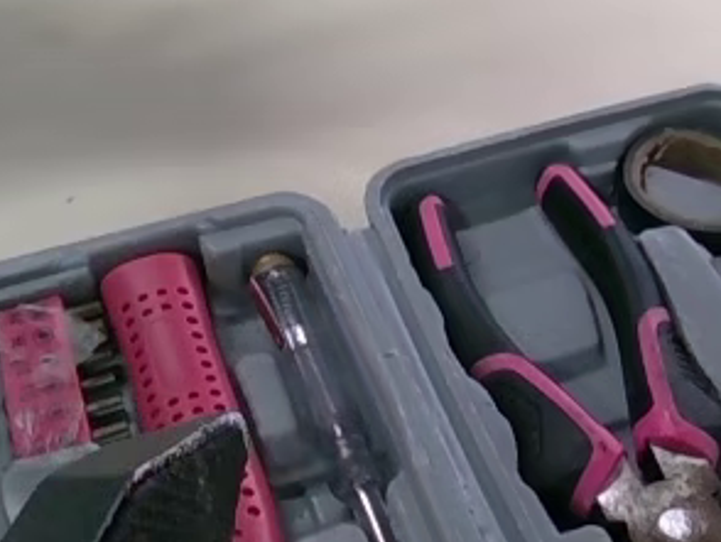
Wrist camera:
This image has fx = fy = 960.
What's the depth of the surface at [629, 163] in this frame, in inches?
That's 10.5 in.
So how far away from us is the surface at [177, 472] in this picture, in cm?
It's about 8.8 cm away.
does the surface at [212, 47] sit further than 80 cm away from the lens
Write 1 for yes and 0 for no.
0
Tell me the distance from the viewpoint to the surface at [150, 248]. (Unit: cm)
Looks like 25.3 cm.
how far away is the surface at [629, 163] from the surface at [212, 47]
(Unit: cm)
It's about 14.7 cm.
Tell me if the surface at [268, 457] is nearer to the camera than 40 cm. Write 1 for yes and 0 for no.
1
